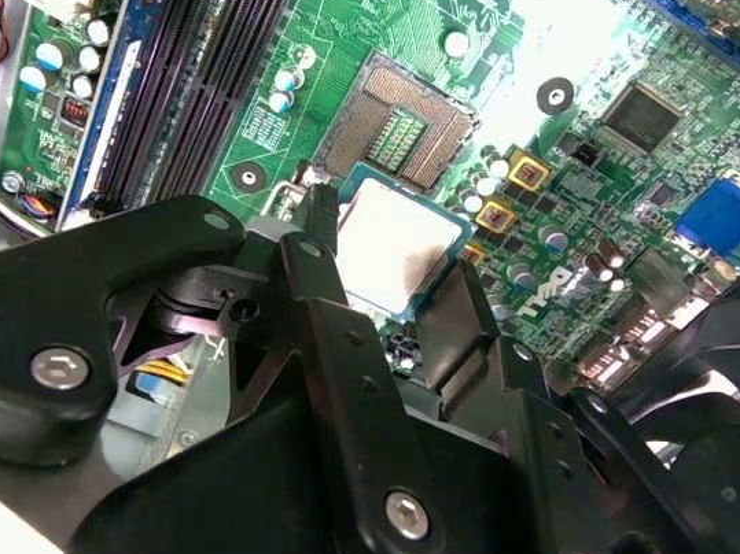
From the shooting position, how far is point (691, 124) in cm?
18.3

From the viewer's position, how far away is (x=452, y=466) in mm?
83

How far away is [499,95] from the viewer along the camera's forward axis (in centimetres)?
17.8

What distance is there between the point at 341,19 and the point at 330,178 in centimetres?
5.1

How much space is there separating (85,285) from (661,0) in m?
0.165

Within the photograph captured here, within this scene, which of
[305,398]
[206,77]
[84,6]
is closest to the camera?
[305,398]

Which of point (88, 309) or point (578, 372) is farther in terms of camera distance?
point (578, 372)

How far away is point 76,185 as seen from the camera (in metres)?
0.161

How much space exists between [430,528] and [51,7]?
155mm

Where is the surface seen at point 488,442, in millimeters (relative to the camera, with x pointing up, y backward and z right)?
(-29, -96, 21)

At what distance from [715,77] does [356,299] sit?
0.134 meters

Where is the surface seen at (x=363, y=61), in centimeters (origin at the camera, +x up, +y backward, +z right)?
(6.8, -17.2, -0.2)

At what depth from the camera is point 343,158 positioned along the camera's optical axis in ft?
0.612

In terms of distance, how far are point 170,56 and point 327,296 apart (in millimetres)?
110

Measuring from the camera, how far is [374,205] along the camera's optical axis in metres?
0.145

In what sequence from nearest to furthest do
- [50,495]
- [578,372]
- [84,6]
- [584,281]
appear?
[50,495] → [84,6] → [584,281] → [578,372]

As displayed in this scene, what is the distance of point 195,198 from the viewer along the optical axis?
4.26 inches

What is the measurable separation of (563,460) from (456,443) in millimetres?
17

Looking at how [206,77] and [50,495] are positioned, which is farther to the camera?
[206,77]

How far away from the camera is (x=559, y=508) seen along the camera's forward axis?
3.03 inches

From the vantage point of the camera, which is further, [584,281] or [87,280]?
[584,281]

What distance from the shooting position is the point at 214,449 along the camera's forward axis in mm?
66

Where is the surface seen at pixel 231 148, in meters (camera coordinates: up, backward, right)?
(0.044, -0.186, -0.048)
